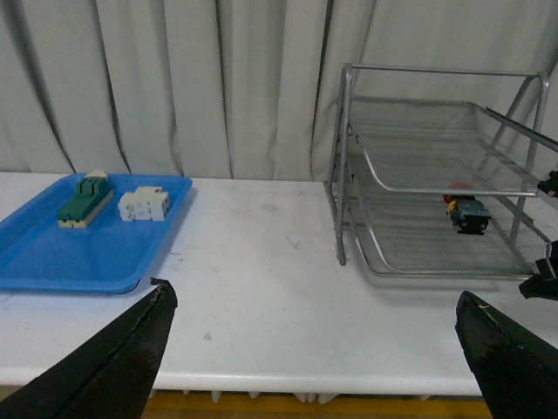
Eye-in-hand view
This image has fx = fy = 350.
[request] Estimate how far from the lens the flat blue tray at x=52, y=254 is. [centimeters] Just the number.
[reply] 53.6
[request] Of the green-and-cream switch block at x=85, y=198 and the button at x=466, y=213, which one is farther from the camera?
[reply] green-and-cream switch block
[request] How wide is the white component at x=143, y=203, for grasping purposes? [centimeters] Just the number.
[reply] 8.7
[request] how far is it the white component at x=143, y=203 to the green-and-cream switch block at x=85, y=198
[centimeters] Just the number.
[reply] 12.4
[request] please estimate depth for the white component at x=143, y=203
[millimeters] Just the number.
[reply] 611
